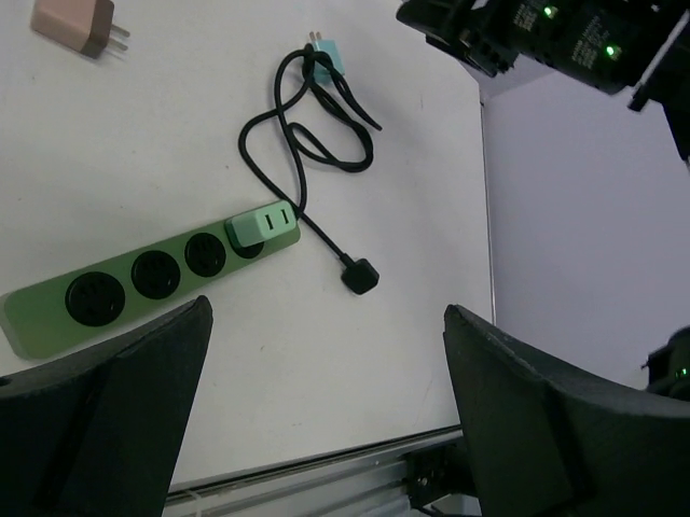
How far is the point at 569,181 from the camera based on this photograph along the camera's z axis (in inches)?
33.09

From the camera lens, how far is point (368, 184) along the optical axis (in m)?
0.57

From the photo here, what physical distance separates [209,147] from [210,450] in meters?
0.27

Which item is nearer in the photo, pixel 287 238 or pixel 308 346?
pixel 287 238

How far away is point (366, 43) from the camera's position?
0.61 metres

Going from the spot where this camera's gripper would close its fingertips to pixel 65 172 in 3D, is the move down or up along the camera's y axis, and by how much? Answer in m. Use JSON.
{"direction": "up", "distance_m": 0.082}

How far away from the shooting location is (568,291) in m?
0.81

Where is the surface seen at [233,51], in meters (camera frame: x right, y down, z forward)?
(-0.113, -0.216, 0.429)

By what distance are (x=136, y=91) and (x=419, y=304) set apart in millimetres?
452

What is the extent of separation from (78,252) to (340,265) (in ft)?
0.92

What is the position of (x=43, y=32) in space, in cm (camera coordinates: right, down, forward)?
(-21.5, -16.4, 30.0)

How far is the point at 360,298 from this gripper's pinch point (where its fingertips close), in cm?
38.2

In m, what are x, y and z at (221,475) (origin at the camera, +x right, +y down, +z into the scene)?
(-0.106, 0.187, 0.364)

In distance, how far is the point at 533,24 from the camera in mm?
313

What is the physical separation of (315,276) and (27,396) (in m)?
0.41

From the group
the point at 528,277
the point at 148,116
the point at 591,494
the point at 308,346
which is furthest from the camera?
the point at 528,277

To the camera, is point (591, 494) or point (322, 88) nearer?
point (591, 494)

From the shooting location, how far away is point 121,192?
331 mm

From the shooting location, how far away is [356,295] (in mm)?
525

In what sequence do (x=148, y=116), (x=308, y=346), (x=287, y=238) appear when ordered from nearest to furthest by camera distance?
(x=148, y=116), (x=287, y=238), (x=308, y=346)

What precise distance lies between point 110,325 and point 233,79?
27.1 centimetres

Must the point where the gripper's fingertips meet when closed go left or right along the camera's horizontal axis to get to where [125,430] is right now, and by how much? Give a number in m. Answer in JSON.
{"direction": "left", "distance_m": 0.043}

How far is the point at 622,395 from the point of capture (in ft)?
0.24

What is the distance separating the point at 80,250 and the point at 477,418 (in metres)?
0.30

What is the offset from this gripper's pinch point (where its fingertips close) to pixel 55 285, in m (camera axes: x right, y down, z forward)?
(-0.177, -0.002, 0.116)

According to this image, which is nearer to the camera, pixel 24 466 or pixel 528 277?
pixel 24 466

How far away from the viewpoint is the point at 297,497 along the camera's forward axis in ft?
1.37
